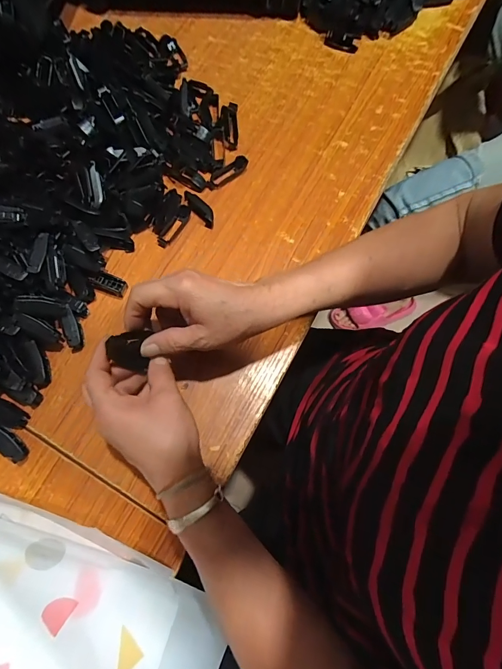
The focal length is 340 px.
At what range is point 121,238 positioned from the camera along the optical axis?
1.304 ft

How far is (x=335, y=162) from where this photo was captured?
459mm

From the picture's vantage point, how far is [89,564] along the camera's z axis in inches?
11.04

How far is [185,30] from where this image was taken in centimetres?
53.2

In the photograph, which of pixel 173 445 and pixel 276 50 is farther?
pixel 276 50

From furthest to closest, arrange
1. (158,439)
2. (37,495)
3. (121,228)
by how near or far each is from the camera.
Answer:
(121,228) → (37,495) → (158,439)

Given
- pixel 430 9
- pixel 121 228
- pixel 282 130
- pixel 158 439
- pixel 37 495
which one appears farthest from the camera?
pixel 430 9

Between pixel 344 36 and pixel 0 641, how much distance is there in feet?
2.607

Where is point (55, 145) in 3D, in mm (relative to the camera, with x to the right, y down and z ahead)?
(-244, -232, 410)

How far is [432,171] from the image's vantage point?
655 millimetres

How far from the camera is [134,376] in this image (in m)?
0.322

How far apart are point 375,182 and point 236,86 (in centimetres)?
24.0

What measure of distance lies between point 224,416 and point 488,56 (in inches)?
38.85

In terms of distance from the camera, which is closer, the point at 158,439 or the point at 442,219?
the point at 158,439

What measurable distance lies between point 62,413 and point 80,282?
150 millimetres

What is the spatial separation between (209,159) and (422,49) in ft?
1.111

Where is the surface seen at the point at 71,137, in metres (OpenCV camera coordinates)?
(-0.225, -0.244, 0.414)

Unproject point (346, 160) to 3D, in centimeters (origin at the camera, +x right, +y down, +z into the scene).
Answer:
(11.5, -21.8, 46.0)

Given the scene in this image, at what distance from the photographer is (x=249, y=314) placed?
0.294 metres

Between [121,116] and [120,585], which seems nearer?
[120,585]

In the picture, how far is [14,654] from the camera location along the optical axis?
0.261m

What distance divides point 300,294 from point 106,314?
22.2 centimetres

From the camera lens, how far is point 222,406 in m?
0.356
